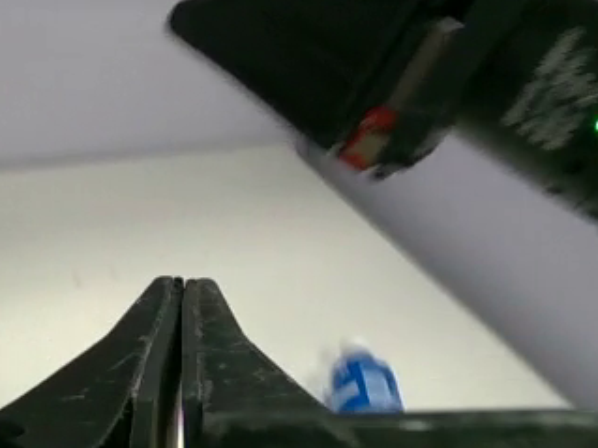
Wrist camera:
**Question:** Which is further off, the spot at pixel (394, 360) or the blue-capped bottle at pixel (360, 379)? Reply in plain English.
**Answer:** Farther: the spot at pixel (394, 360)

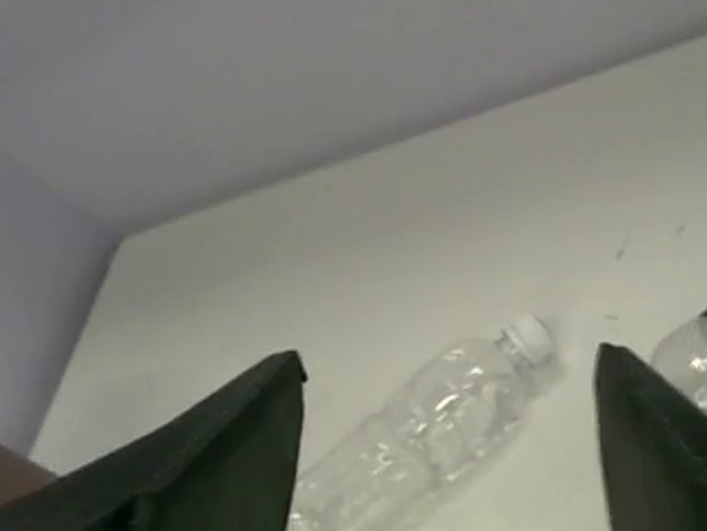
**Question:** Which is further off, the spot at pixel (125, 512) or the spot at pixel (599, 96)? Reply in plain English.
**Answer:** Farther: the spot at pixel (599, 96)

